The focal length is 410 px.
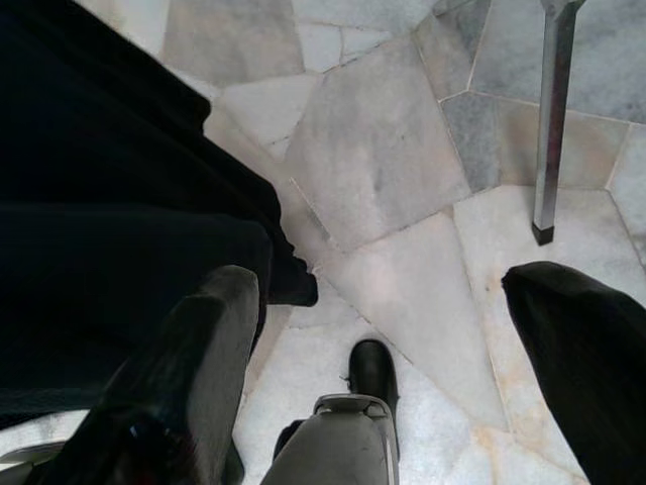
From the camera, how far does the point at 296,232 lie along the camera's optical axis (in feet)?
2.177

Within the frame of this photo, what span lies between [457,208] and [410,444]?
36.4 cm

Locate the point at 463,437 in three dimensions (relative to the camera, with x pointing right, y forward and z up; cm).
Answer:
(20.8, 59.8, -29.6)

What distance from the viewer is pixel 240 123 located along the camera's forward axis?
0.702 m

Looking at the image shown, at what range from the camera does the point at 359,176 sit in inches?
25.94

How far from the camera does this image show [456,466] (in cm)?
59.7

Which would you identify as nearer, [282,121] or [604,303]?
[604,303]

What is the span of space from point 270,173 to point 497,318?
1.394 ft

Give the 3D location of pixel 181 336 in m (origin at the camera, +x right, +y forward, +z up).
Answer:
(-0.022, 0.064, -0.016)

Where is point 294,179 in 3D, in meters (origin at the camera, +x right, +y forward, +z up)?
(-0.048, 0.676, 0.096)

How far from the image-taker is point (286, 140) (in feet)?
2.246

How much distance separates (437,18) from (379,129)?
8.13 inches

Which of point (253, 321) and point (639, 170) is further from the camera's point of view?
point (639, 170)

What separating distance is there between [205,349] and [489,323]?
0.612 meters

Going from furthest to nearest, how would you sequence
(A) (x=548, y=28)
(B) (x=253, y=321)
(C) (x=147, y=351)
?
(A) (x=548, y=28), (B) (x=253, y=321), (C) (x=147, y=351)

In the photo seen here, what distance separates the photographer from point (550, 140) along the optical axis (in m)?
0.520

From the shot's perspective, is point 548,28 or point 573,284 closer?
point 573,284

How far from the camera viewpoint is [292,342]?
0.645 m

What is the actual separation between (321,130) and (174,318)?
0.640m

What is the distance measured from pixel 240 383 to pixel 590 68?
0.728 m

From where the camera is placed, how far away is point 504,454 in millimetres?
588

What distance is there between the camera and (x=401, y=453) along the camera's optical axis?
1.999 feet

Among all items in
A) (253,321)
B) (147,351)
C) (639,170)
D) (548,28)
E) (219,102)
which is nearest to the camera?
(147,351)
